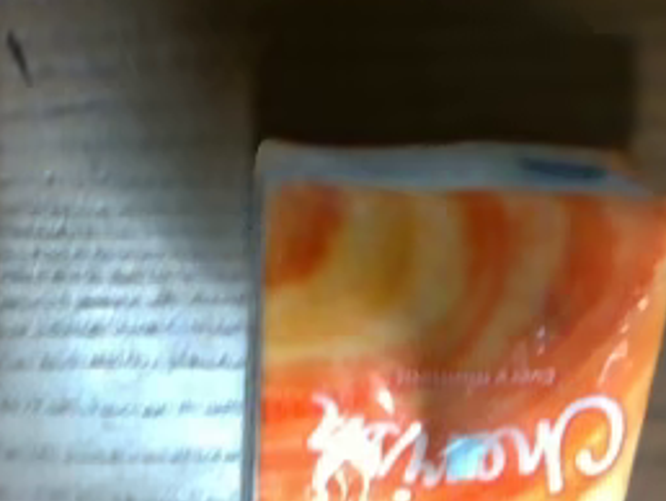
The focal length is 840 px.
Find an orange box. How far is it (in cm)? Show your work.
Position in the image: (473, 262)
Edge pixels: (252, 399), (644, 415)
Apparent size = sqrt((644 - 252)^2 + (415 - 399)^2) = 392 px
Actual size: about 4.9 cm
Depth = focal length * actual size / apparent size = 840 * 4.9 / 392 = 10.5 cm
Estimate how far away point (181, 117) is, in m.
0.119
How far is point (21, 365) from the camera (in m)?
0.135
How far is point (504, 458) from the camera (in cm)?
10.6
